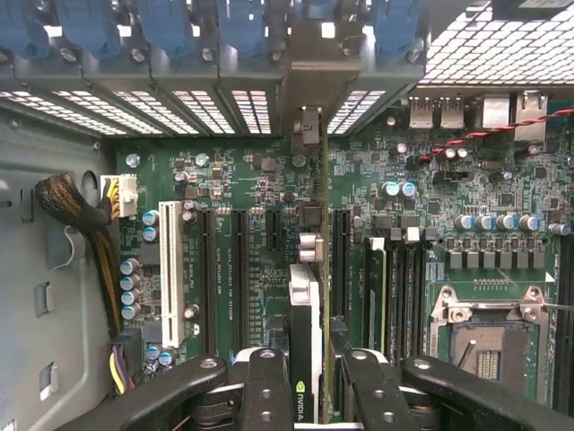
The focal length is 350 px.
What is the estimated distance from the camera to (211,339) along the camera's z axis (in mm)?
219

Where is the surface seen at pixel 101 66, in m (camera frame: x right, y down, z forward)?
(-0.055, -0.045, 0.103)

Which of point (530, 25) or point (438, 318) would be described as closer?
point (530, 25)

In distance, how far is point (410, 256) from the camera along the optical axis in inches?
8.51

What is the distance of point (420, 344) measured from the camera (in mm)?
221

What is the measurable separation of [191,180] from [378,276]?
12.5 cm

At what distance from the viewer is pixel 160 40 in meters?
0.094

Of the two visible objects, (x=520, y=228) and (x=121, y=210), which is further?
(x=520, y=228)

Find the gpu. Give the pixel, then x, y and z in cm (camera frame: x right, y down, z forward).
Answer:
(305, 306), at (0.7, 3.1, 12.8)

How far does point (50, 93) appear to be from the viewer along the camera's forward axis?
0.118 m

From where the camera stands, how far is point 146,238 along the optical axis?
20.9cm

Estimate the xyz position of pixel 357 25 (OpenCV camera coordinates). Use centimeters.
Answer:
(2.0, -5.5, 9.9)

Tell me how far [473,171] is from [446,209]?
0.029m

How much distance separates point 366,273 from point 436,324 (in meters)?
0.056

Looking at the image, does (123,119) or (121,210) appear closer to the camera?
(123,119)

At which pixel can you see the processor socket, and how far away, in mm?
(489, 337), 221 mm

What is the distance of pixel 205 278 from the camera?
0.710ft

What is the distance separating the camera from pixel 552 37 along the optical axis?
0.410 ft

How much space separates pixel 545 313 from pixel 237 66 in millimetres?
239
